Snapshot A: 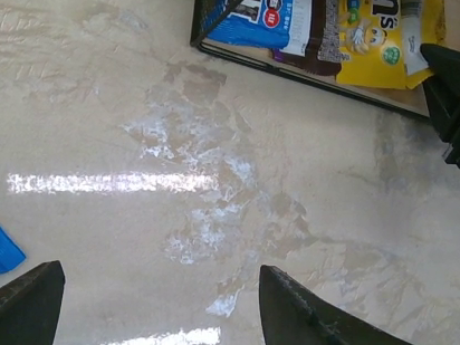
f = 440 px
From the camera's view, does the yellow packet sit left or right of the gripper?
right
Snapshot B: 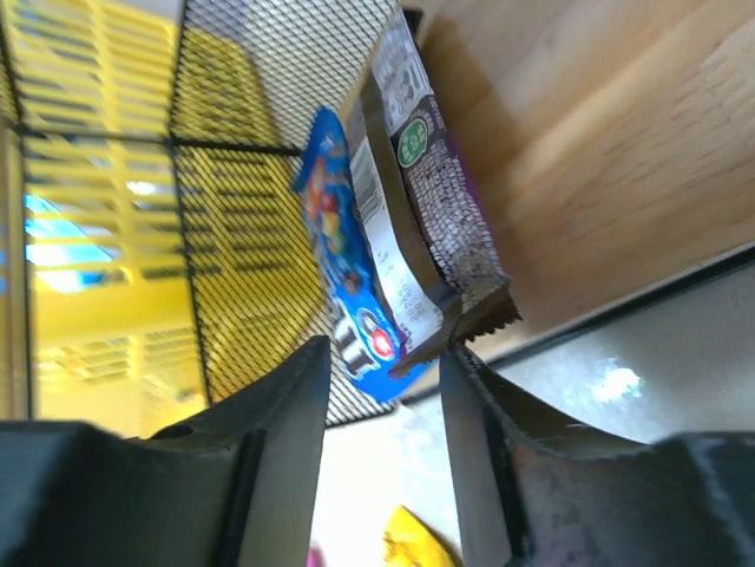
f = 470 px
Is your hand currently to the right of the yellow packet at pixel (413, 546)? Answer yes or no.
no
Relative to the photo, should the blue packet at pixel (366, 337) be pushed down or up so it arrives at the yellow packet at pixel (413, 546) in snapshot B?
down
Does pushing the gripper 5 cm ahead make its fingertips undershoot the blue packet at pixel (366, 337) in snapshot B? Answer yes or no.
no
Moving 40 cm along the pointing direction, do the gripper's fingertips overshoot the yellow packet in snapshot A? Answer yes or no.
yes
